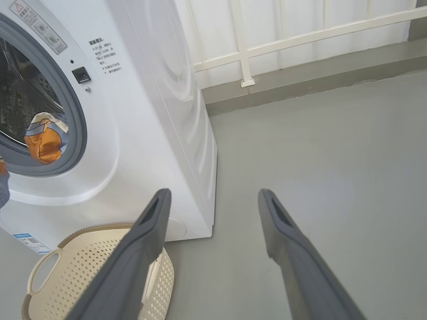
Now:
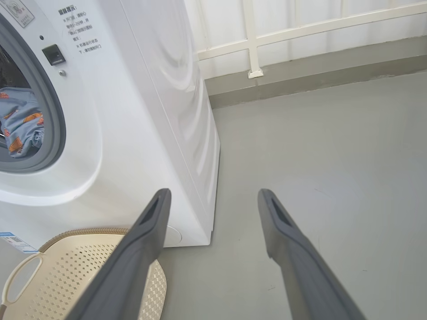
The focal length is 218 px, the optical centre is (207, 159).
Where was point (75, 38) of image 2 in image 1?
[101, 62]
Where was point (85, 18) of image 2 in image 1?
[110, 47]
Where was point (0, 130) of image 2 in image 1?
[23, 139]
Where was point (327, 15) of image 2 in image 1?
[311, 28]
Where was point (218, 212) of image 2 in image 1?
[218, 208]
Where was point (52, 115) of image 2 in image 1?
[76, 124]
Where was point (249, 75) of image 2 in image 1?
[242, 84]
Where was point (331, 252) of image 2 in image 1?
[318, 236]
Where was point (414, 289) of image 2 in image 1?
[389, 263]
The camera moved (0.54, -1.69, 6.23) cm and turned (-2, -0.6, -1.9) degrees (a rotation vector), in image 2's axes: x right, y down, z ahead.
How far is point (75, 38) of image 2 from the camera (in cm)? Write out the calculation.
In image 1: (101, 62)
Lens distortion: small
Without the rotation = (101, 62) rotated by (2, 0.6, 1.9) degrees = (106, 50)
Parallax in x = 106 - 75 = 31 px
Pixels from centre = 106 - 207 = -101 px
Depth = (focal length * move right - pixels from centre * move ahead) / parallax = (218 * 0.54 - (-101) * 6.23) / 31 = (117.72 - (-629.23)) / 31 = 746.95 / 31 = 24.1 cm
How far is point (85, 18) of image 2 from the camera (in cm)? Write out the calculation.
In image 1: (110, 47)
Lens distortion: too large to triangulate
Depth by eye ≈ 21.8 cm
